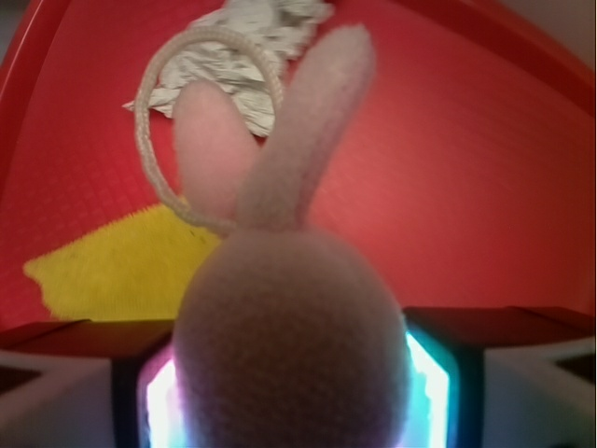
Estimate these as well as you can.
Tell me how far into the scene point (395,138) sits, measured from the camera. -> About 17.0 centimeters.
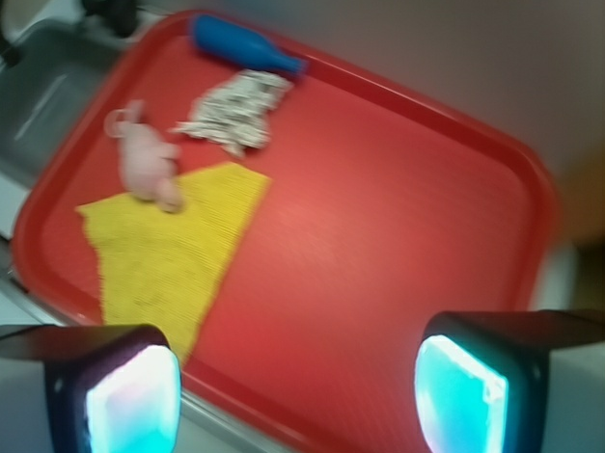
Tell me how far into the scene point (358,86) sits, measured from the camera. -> About 29.0 centimeters.
